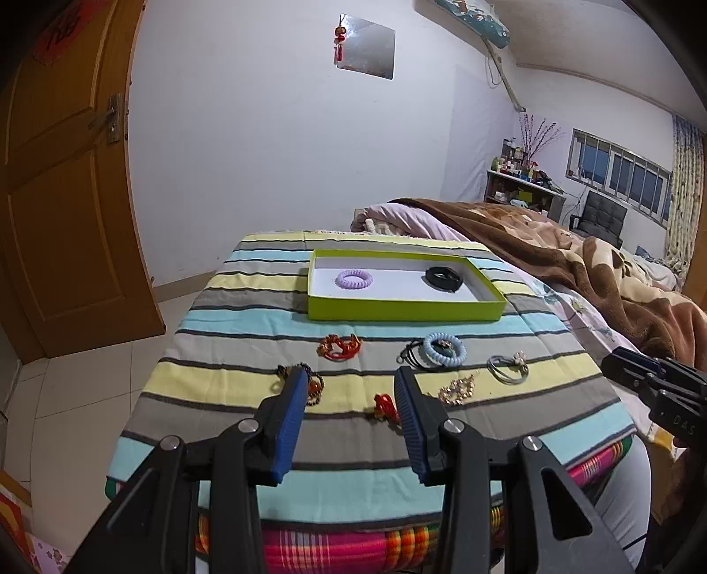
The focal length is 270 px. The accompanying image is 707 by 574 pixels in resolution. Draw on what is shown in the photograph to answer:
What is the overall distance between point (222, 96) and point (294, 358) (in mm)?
1277

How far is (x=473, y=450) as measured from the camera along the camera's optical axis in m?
0.063

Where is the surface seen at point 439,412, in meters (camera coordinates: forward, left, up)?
(0.083, -0.030, -0.037)

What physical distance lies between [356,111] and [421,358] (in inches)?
58.65

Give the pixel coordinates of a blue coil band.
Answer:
(445, 349)

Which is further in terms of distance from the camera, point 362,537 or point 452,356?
point 452,356

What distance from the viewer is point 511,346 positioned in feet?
1.021

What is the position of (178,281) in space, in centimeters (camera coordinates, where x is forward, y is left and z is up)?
(121.3, 88.4, 11.8)

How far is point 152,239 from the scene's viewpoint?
3.454ft

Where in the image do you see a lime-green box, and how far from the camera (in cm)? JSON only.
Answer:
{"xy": [403, 309], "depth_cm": 33.2}

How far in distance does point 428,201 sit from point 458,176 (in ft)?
4.576

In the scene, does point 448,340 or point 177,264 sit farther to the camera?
point 177,264

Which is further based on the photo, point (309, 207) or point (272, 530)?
point (309, 207)

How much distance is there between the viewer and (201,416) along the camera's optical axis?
20.2 centimetres

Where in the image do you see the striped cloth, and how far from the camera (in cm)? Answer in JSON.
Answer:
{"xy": [247, 384], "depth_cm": 24.0}

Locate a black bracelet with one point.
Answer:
(442, 277)

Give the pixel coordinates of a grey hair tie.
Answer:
[507, 368]

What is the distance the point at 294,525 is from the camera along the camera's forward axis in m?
0.135

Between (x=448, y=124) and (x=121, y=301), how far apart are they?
7.428 ft

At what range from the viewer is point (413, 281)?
1.425 ft

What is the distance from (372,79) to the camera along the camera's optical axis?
116.5cm

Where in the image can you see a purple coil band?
(354,279)

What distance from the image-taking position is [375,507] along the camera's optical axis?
15.2cm
